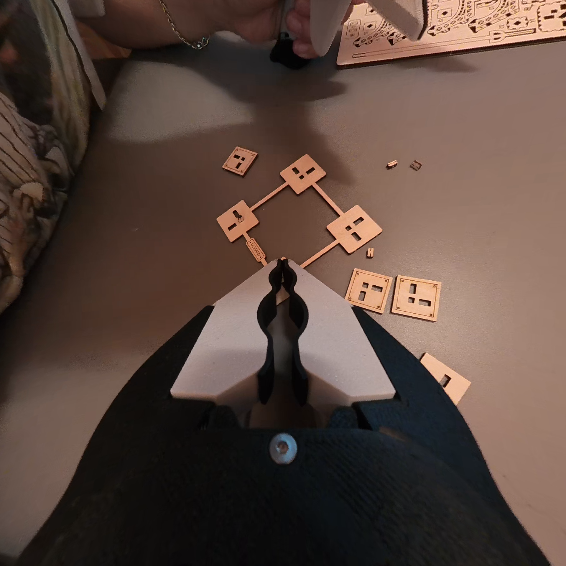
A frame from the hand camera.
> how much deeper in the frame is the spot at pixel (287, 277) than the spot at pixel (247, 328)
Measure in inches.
1.6 inches
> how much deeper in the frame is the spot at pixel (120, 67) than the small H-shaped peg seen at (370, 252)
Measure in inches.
5.9 inches
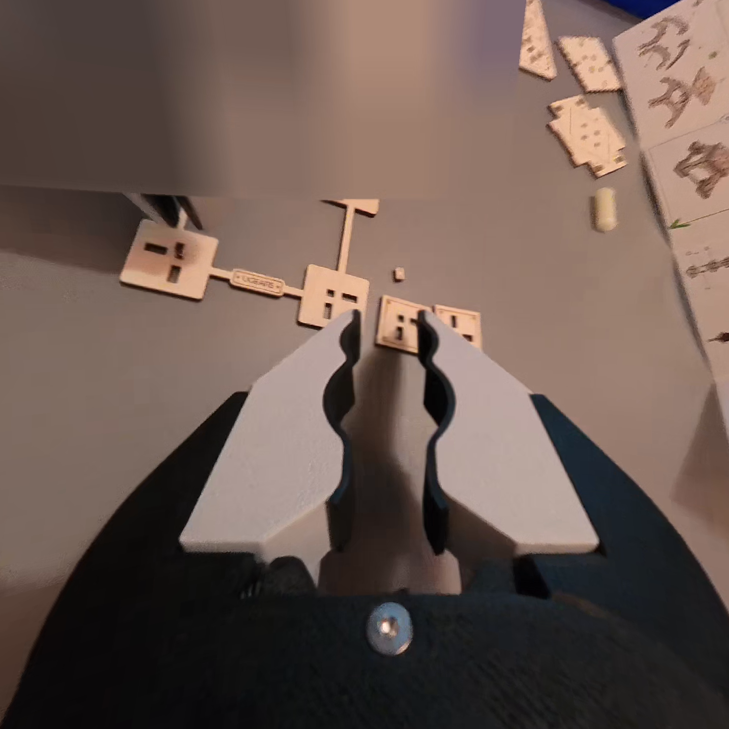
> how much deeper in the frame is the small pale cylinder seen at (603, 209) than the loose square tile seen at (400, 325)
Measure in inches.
2.3 inches
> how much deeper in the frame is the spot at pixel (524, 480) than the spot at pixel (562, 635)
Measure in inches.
0.9 inches
